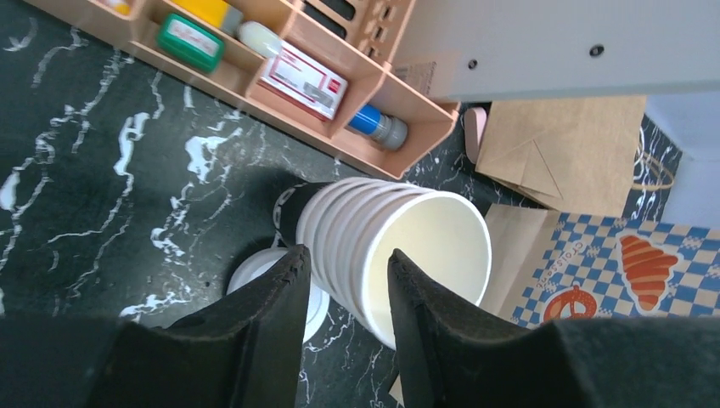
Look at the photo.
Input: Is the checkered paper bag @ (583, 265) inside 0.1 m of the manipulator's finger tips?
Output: No.
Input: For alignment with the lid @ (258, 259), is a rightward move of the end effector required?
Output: No.
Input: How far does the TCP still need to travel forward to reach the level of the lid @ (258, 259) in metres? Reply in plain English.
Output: The forward offset of the lid @ (258, 259) from the gripper's fingertips along the tool axis is 0.089 m.
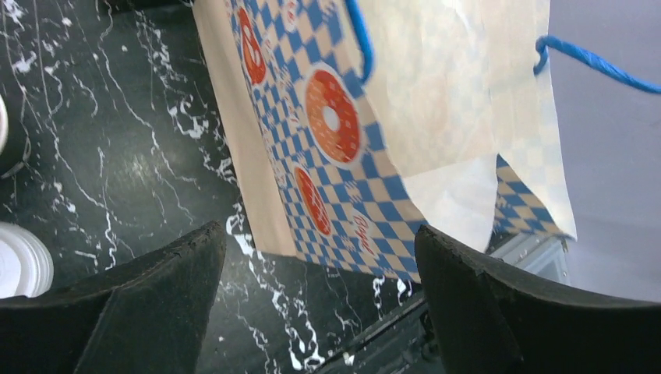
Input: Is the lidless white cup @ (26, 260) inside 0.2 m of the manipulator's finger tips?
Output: No.
